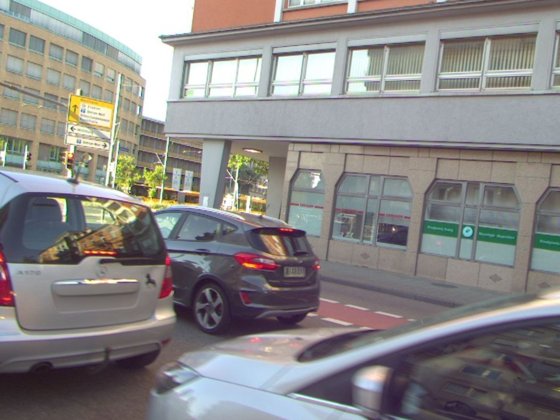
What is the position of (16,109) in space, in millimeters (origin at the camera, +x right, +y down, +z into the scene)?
(-35923, -13343, 78892)

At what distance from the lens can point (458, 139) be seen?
49.3 ft

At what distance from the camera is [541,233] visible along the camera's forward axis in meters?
13.7

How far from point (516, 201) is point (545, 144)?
1972mm

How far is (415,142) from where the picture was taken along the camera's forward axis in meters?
16.0

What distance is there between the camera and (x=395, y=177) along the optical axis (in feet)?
55.1

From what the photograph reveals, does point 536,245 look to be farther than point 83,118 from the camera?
No

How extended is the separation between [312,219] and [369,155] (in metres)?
3.10

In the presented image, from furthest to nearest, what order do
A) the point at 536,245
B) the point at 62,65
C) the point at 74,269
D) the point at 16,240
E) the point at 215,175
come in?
the point at 62,65 → the point at 215,175 → the point at 536,245 → the point at 74,269 → the point at 16,240

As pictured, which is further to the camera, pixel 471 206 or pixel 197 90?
pixel 197 90

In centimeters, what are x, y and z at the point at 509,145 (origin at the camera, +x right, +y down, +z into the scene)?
(647, -176, 1410)

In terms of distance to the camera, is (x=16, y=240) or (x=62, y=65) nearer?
(x=16, y=240)

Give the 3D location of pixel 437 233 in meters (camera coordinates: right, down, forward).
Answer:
(4.88, 0.68, 15.68)

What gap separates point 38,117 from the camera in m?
81.4

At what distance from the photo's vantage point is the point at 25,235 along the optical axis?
401 cm

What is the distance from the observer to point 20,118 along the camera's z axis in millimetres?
79453

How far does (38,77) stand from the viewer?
81297 mm

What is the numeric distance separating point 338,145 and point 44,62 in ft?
245

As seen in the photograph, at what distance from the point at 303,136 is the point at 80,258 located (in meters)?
15.4

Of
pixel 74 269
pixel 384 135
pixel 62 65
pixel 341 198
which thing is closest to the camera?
pixel 74 269

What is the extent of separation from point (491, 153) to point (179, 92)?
45.4ft

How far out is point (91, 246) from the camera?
4.04 metres

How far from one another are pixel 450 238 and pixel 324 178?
16.8 feet
